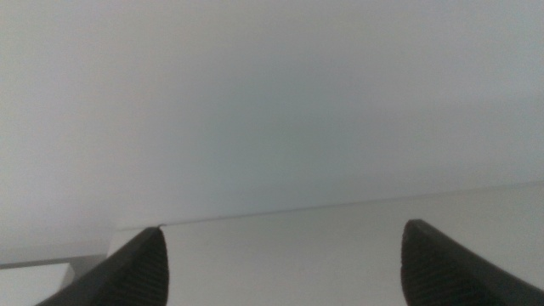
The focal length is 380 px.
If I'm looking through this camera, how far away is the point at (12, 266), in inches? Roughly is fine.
About 26 in from the camera.
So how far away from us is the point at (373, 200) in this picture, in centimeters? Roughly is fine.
68 cm from the camera.
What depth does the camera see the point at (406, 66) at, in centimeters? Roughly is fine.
Roughly 55 cm from the viewpoint.
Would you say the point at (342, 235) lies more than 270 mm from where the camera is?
Yep.
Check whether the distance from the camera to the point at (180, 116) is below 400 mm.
Nope.
